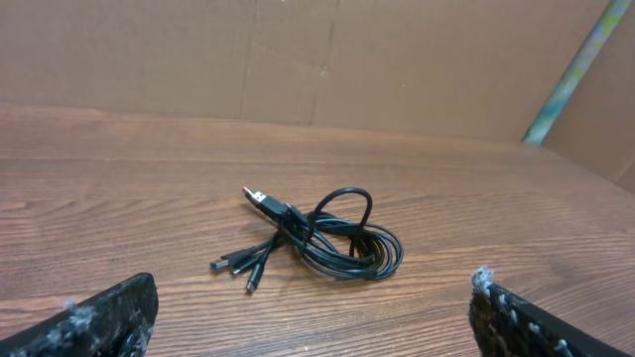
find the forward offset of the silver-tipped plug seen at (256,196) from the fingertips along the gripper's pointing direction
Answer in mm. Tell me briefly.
About 227 mm.
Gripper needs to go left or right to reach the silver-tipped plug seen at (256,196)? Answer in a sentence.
It's left for the silver-tipped plug seen at (256,196).
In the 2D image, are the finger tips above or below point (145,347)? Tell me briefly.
The finger tips appear above point (145,347) in the 2D image.
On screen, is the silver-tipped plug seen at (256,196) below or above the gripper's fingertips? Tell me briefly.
In the picture, the silver-tipped plug seen at (256,196) is above the gripper's fingertips.
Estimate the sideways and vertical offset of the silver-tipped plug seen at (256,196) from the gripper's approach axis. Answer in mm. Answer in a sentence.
Shift 65 mm left and 95 mm down.
